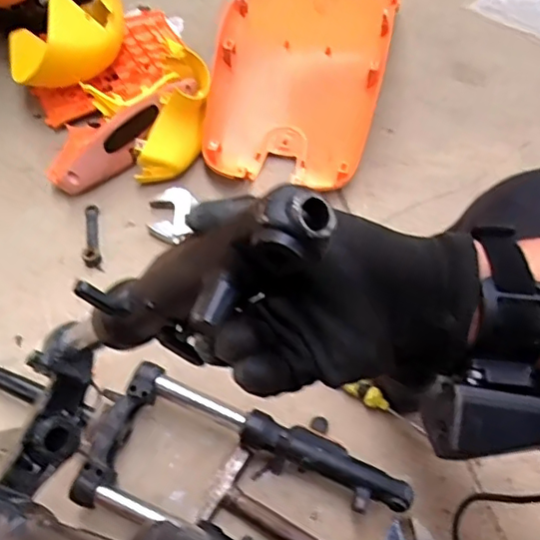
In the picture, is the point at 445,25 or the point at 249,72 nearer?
the point at 249,72

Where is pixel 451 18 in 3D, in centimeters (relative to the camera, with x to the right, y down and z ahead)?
(42.5, -58.8, 130.6)

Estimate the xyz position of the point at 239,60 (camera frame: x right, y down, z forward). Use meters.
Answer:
(-0.058, -0.394, 1.062)

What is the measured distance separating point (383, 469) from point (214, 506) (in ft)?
0.677

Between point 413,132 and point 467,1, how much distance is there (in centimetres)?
51.7

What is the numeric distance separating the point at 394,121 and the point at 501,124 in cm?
20.9

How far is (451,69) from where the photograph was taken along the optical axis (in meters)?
1.201

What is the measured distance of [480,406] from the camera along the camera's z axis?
266 mm

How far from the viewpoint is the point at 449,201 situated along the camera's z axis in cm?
95.0

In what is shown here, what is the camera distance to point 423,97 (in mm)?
1142

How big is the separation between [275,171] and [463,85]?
0.471 m

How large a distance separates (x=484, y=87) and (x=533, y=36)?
0.707 ft

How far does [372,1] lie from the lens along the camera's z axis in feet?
4.038

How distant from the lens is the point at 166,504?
715mm

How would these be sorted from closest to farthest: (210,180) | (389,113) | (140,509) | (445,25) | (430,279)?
1. (430,279)
2. (140,509)
3. (210,180)
4. (389,113)
5. (445,25)

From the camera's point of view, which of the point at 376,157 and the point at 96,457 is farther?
the point at 376,157

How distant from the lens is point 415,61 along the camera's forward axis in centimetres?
120.4

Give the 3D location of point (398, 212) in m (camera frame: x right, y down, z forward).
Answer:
(0.227, -0.102, 1.004)

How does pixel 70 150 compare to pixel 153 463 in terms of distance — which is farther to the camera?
pixel 70 150

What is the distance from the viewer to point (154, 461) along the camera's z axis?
0.742 metres

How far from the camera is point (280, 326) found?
312 mm

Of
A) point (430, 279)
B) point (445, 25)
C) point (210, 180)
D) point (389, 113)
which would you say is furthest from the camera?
point (445, 25)

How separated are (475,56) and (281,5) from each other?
0.433 meters
